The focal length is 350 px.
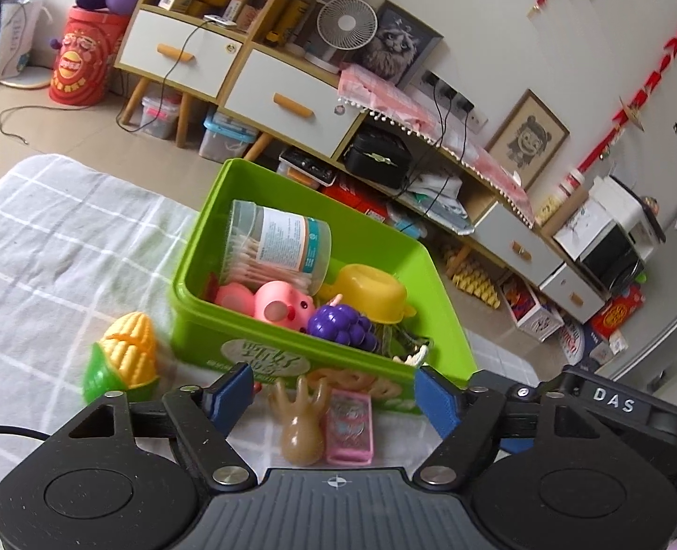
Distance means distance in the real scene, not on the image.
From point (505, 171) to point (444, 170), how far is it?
0.889 feet

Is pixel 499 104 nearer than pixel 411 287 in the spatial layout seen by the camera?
No

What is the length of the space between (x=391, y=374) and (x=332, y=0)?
1.089 m

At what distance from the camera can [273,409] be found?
21.5 centimetres

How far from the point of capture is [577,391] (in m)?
0.124

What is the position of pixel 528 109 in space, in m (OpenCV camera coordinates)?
(0.743, -0.661, 1.125)

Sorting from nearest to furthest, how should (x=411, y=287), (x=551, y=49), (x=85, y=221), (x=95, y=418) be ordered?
1. (x=95, y=418)
2. (x=85, y=221)
3. (x=411, y=287)
4. (x=551, y=49)

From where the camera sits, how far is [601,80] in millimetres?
996

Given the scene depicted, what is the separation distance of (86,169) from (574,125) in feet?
5.299

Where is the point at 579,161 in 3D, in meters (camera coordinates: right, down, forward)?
(1.075, -0.521, 1.243)

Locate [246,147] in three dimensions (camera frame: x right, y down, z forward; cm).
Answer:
(-28.8, -40.1, 102.5)

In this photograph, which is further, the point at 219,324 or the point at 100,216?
the point at 100,216

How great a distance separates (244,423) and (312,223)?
0.155 metres

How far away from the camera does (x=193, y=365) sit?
8.50 inches

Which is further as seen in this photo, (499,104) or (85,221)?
(499,104)

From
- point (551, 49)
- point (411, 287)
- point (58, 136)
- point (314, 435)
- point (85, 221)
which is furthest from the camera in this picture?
point (551, 49)

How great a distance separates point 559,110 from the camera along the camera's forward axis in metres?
1.115

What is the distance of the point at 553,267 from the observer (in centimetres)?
126.5

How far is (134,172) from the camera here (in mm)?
803

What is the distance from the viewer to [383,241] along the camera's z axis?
1.307 feet

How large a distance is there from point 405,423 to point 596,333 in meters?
1.801

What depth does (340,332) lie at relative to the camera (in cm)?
21.6

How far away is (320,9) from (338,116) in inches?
15.97
